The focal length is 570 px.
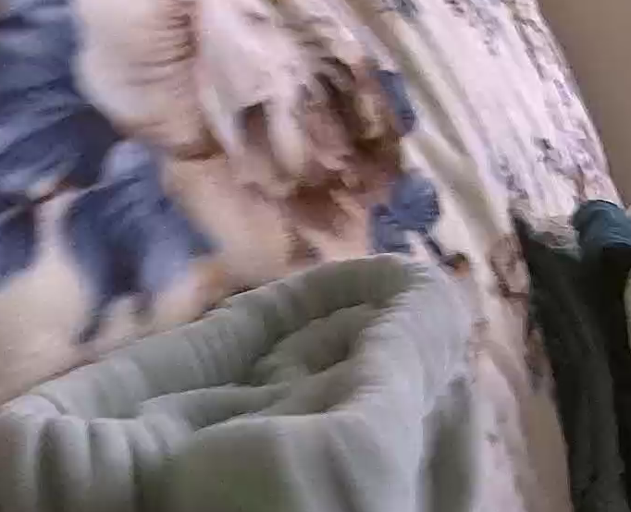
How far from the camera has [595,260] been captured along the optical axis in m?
0.41

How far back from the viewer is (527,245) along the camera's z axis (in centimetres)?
40.0

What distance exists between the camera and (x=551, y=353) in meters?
0.41

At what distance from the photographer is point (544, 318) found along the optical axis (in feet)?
1.33

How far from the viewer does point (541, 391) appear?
0.38 metres

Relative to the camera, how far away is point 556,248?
41.0cm

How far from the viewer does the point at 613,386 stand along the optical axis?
407 mm

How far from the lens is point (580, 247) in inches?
16.79

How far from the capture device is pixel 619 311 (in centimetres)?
39.8
